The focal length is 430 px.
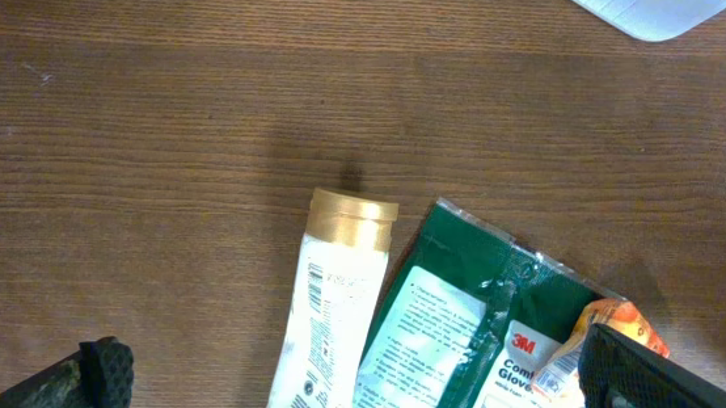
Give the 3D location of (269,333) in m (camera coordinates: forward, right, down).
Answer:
(0.266, -0.060, 0.082)

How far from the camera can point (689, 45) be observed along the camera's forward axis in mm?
281

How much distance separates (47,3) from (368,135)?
0.710 feet

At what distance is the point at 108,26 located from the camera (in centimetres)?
25.8

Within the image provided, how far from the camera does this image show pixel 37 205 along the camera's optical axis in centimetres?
25.5

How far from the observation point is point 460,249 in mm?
268

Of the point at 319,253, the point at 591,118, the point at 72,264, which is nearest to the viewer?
the point at 319,253

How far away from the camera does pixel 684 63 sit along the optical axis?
0.922 ft

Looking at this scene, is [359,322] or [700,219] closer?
[359,322]

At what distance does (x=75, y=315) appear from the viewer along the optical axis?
0.845 ft

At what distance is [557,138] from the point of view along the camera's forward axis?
276 mm

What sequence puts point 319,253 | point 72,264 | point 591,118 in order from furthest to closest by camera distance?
1. point 591,118
2. point 72,264
3. point 319,253

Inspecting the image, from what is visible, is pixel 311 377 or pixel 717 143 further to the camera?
pixel 717 143

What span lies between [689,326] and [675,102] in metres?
0.145

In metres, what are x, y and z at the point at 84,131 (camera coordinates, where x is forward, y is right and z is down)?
(0.257, -0.174, -0.045)

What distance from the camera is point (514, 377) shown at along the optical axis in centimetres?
26.0

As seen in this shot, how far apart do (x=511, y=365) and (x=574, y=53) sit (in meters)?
0.199

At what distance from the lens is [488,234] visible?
270 millimetres

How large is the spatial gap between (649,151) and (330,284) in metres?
0.223

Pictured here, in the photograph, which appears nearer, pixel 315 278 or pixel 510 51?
pixel 315 278

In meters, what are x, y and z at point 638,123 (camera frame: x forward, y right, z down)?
(0.280, 0.177, -0.051)

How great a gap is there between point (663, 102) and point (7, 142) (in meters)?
0.417

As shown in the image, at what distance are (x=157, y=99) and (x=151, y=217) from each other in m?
0.074
